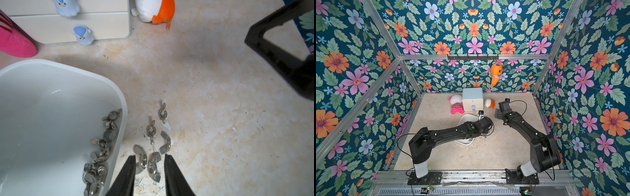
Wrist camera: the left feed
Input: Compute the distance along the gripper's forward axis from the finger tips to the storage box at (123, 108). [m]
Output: Approximately 0.056 m.
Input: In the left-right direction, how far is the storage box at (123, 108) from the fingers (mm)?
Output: 38 mm left, more or less.
